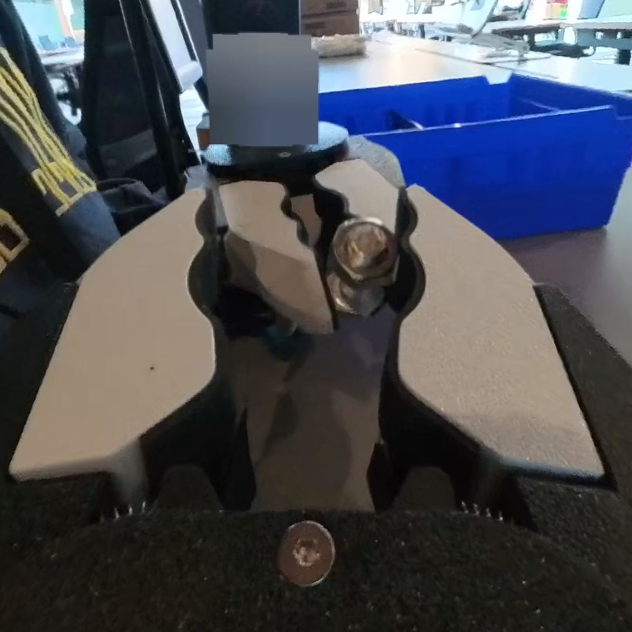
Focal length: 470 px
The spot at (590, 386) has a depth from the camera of 74 mm.
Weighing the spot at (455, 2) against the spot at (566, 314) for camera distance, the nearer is the spot at (566, 314).
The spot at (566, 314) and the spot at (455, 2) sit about 1284 mm from each other.
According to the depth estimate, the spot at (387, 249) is 116 mm from the camera.
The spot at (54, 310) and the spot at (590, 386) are 89 mm apart.
